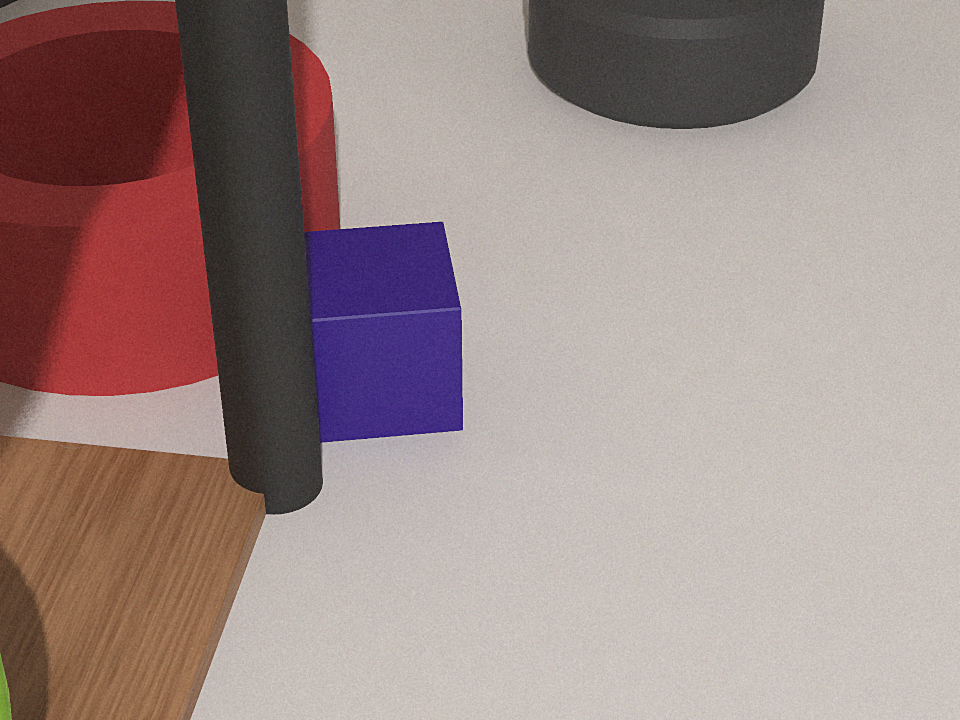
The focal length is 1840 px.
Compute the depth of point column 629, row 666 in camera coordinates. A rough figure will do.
approx. 37 cm
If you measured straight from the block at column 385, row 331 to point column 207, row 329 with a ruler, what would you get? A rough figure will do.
approx. 5 cm
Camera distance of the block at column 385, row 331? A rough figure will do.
approx. 41 cm
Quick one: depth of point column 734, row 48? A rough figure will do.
approx. 51 cm
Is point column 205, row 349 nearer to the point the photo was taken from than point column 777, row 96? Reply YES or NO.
YES
